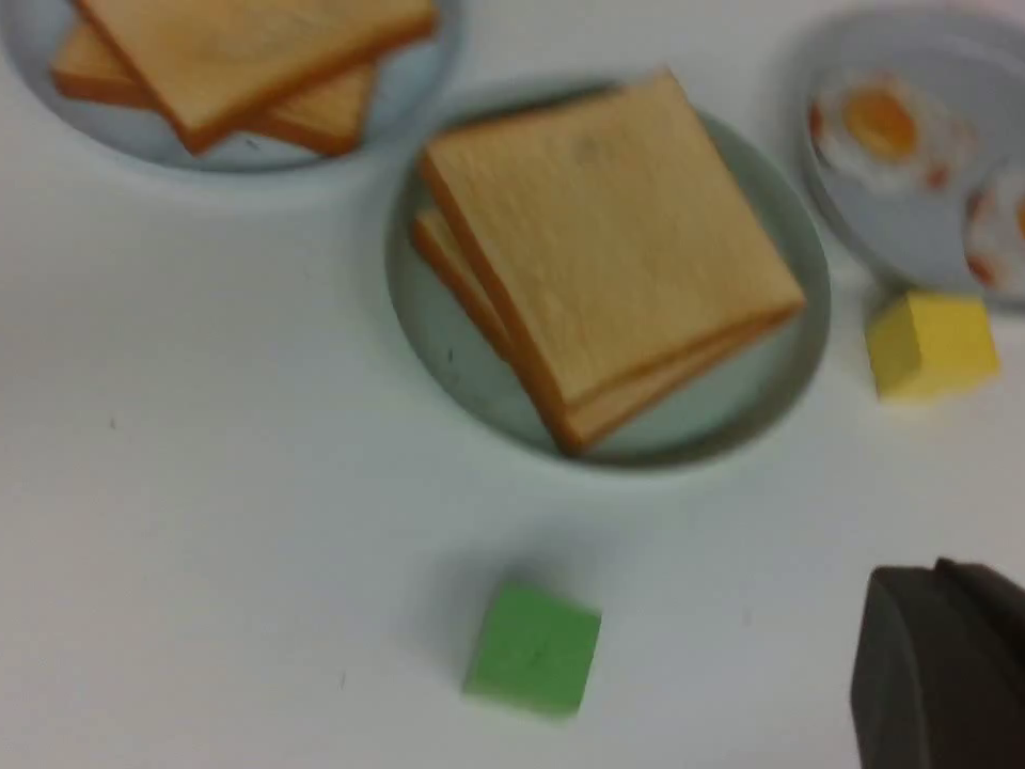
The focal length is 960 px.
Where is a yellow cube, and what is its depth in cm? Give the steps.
Pixel: (932, 350)
Opposite edges: (920, 293), (941, 394)
Span in the image = √((941 - 920)² + (394 - 293)²) = 103 px
True span ≈ 4.1 cm
Distance = focal length · true span / span in the image = 960 · 4.1 / 103 = 38.2 cm
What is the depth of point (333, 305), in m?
0.369
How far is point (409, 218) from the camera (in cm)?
37.2
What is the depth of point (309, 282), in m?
0.371
